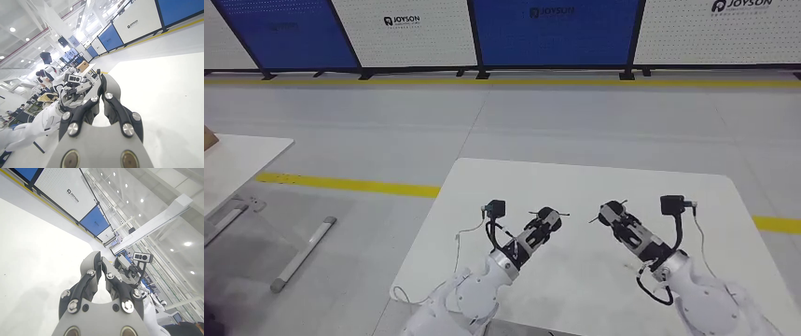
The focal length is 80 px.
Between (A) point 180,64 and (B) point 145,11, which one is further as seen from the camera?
(B) point 145,11

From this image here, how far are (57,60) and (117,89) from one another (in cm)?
614.9

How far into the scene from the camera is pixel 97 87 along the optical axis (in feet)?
0.341

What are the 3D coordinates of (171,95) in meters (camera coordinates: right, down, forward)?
(0.244, 0.053, 0.256)

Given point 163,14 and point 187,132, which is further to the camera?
point 163,14

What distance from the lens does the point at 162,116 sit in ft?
0.759

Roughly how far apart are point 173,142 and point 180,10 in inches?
96.24

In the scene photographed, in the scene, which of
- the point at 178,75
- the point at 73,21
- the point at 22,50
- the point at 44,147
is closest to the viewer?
the point at 178,75

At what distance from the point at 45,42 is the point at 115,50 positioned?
4.969 m

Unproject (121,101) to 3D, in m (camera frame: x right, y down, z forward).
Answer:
(0.098, 0.110, 0.380)

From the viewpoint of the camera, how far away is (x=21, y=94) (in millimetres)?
3804

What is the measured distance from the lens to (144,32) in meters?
2.136

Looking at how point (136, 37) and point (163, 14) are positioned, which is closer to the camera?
point (163, 14)

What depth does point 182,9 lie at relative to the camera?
1.397 metres

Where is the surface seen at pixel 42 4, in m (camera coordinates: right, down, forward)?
(-3.154, -3.943, 3.638)

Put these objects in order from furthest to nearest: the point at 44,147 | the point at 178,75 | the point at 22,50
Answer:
1. the point at 22,50
2. the point at 44,147
3. the point at 178,75

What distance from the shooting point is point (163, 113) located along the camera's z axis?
236mm

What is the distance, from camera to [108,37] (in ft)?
10.066

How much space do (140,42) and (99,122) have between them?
8.753ft

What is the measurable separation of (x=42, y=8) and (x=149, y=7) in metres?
5.148

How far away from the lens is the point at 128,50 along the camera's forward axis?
2.440 metres

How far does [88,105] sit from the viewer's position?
7.7 cm

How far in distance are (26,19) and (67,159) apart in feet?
19.494
